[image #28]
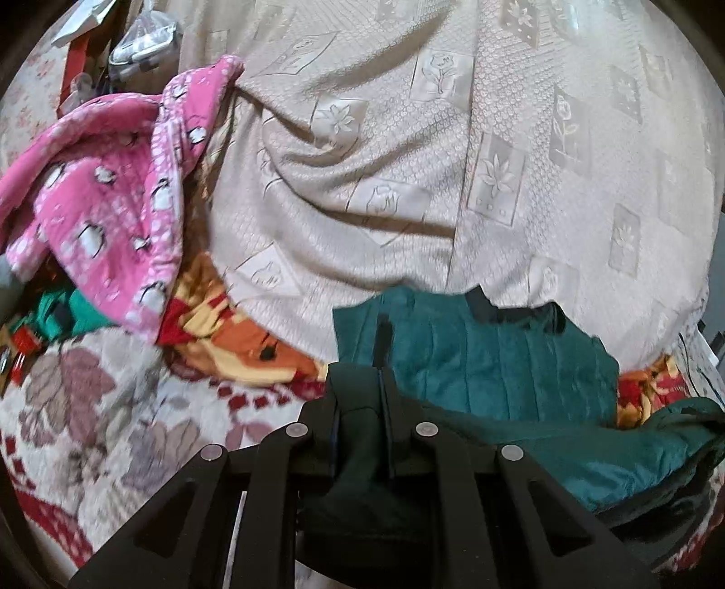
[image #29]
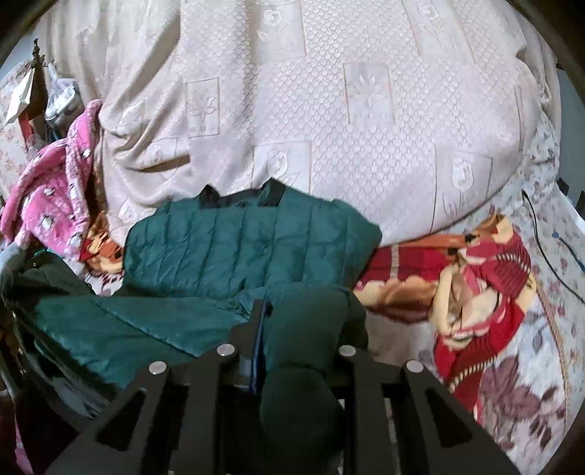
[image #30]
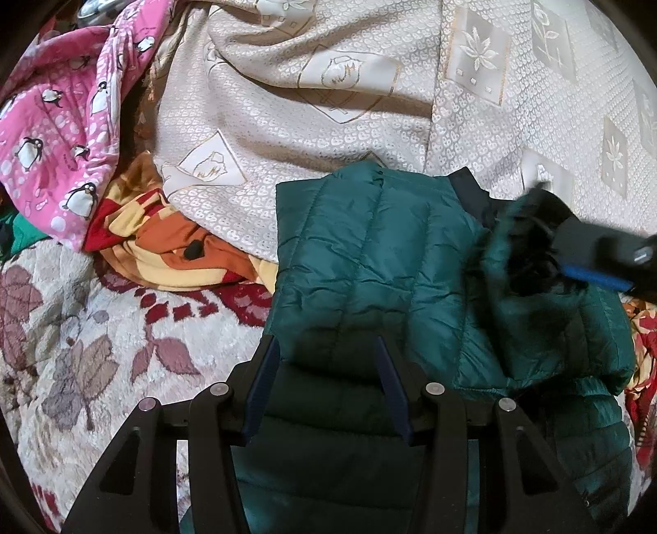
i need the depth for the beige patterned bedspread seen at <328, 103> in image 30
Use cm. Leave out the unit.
28.3

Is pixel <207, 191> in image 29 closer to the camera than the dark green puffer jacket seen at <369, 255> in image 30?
no

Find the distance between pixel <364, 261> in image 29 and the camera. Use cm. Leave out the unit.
31.3

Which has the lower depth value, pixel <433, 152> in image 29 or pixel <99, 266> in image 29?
pixel <433, 152> in image 29

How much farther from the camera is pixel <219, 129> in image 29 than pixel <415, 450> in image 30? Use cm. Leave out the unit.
25.3

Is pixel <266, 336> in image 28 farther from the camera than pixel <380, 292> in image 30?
yes

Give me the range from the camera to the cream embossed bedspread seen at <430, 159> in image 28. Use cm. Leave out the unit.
37.9

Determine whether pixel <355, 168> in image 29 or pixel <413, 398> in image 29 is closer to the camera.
pixel <413, 398> in image 29

